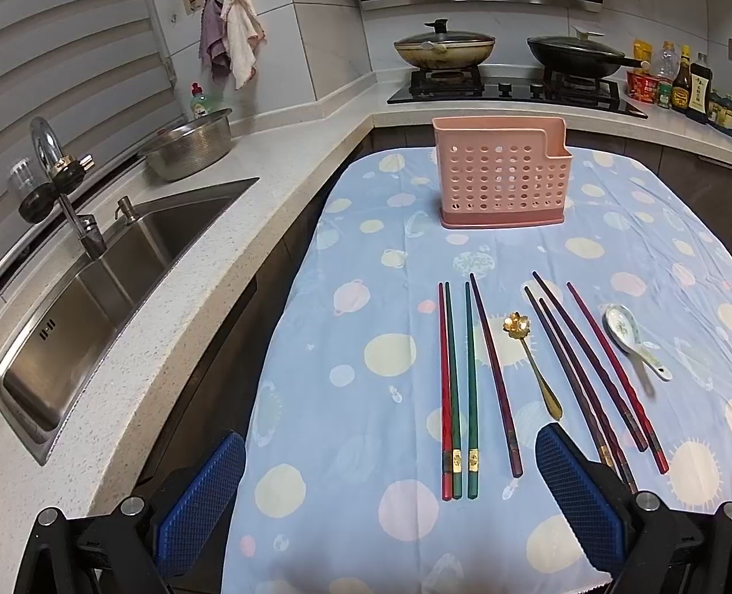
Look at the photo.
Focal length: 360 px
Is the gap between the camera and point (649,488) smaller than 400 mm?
Yep.

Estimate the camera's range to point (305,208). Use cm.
About 59.3 cm.

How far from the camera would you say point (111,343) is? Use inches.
About 13.6 in.

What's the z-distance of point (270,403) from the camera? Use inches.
About 12.8 in.

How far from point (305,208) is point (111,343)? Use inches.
About 14.9 in.

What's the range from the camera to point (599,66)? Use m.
About 0.706 m.

